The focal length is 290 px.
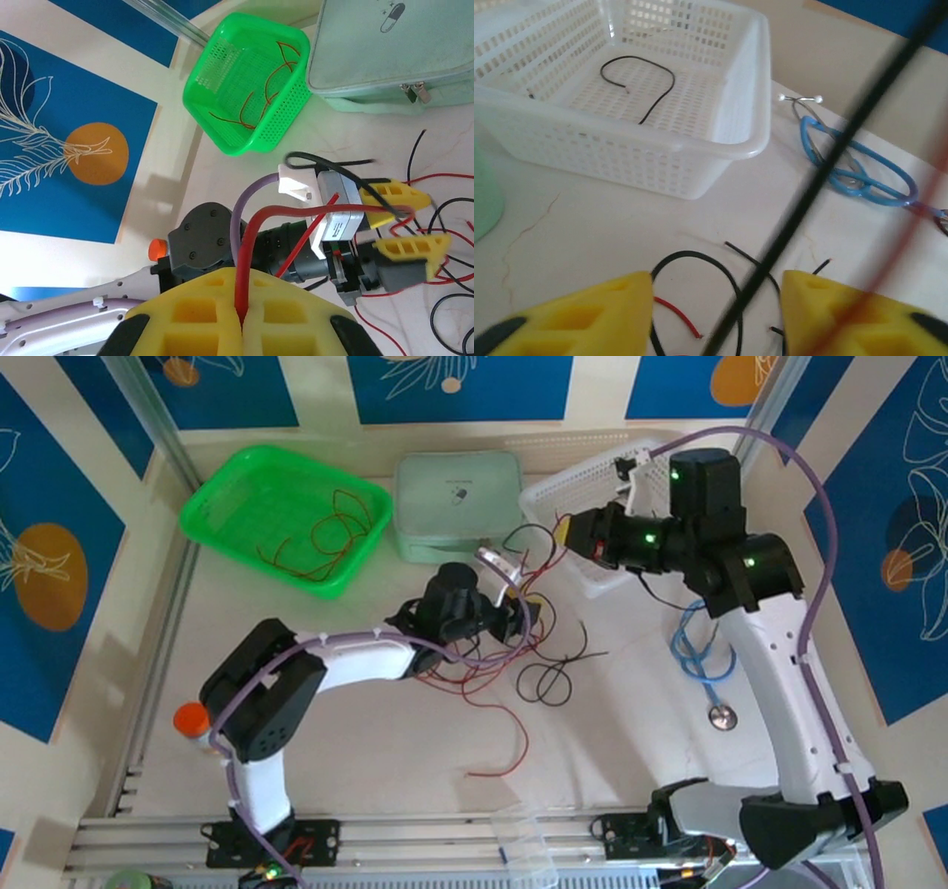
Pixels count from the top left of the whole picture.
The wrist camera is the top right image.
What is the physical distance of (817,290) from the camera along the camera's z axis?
0.076 metres

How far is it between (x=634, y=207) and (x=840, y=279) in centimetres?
20.3

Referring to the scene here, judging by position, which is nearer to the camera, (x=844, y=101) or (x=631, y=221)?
(x=631, y=221)

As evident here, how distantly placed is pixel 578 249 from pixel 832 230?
247mm

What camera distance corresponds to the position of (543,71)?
0.326 metres

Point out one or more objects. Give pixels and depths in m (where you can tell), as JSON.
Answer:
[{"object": "black strand", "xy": [672, 73]}, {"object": "blurred black cable", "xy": [822, 170]}, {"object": "white basket", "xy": [748, 148], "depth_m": 0.204}]

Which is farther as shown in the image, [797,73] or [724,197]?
[797,73]

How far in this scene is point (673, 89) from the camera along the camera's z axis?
0.419 meters

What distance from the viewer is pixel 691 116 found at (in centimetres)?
38.3

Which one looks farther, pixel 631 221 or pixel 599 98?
pixel 599 98

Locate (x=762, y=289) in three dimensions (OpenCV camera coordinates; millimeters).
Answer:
(43, 94, 247)

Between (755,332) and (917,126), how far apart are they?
453 mm

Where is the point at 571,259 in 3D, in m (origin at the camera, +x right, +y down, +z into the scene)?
(-0.111, 0.065, 0.230)

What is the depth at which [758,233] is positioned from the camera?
0.939 feet

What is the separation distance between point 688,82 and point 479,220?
1.043 ft

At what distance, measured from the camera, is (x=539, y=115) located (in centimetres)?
18.8

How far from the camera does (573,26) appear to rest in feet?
1.225

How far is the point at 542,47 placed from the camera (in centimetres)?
32.1
